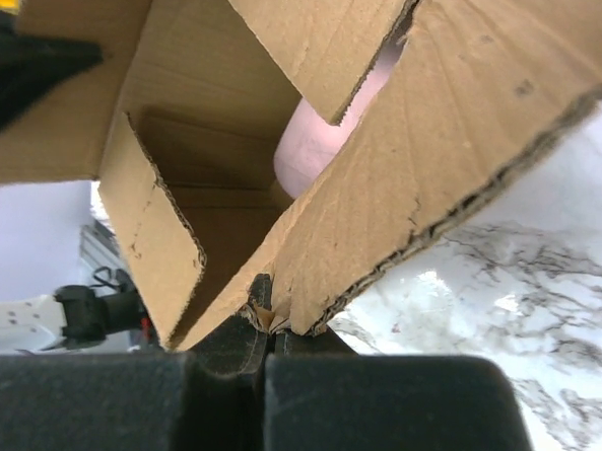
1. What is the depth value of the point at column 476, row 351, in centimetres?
Depth: 28.9 centimetres.
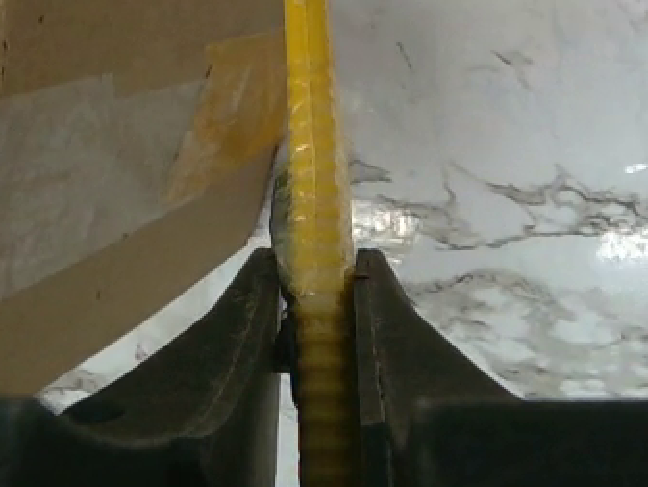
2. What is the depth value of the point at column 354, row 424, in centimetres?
Depth: 11.5 centimetres.
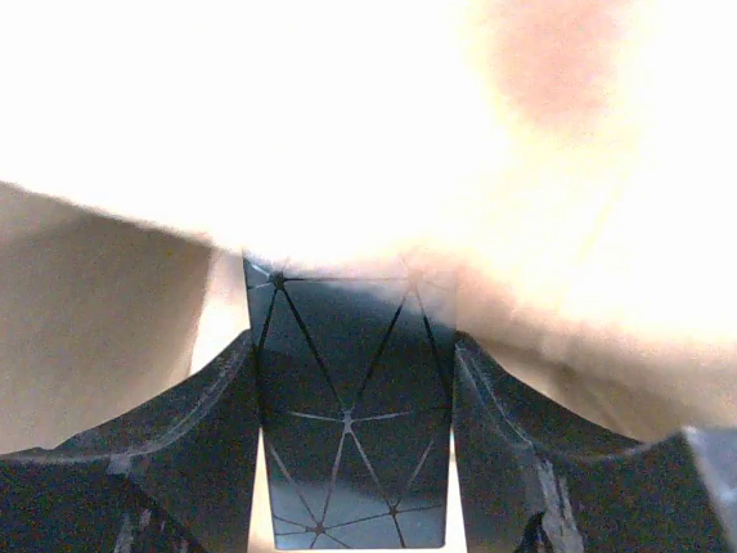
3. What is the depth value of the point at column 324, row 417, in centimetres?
Depth: 13.8 centimetres.
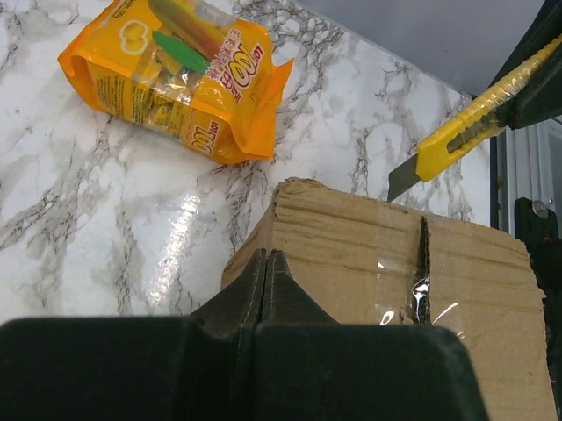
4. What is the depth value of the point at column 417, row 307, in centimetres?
Depth: 16.4 centimetres.
